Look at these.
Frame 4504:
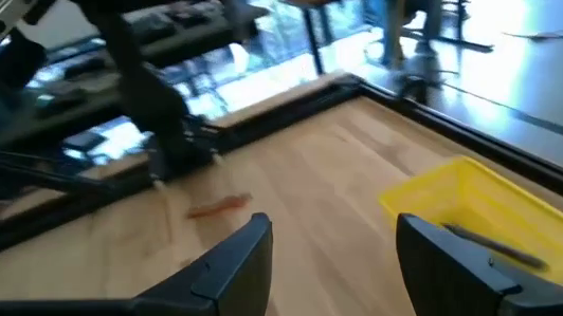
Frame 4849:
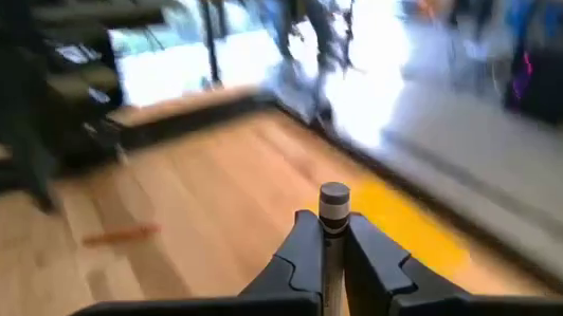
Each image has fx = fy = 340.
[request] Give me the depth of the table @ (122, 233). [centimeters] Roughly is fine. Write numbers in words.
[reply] Forty-five centimetres
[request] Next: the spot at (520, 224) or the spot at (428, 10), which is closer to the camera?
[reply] The spot at (520, 224)
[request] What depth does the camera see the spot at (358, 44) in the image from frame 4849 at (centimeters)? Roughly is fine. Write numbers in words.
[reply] Three hundred eighty-five centimetres
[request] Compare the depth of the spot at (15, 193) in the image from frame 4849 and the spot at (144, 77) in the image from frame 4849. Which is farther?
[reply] The spot at (144, 77) in the image from frame 4849
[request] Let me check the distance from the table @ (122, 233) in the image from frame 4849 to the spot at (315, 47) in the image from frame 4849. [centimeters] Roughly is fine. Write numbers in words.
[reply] Two hundred ninety-four centimetres
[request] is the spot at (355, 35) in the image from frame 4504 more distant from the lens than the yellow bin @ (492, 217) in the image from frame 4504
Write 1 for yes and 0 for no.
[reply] 1
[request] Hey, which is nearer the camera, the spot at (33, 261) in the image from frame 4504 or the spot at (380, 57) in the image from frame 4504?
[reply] The spot at (33, 261) in the image from frame 4504
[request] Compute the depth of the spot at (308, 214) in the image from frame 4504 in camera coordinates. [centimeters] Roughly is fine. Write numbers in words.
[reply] Forty-four centimetres
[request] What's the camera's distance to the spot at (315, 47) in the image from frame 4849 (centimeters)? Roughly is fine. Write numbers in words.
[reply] Three hundred thirteen centimetres
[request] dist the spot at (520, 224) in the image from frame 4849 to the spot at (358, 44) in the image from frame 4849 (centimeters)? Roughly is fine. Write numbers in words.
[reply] Two hundred seventy-eight centimetres
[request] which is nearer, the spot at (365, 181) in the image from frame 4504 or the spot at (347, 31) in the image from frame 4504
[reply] The spot at (365, 181) in the image from frame 4504
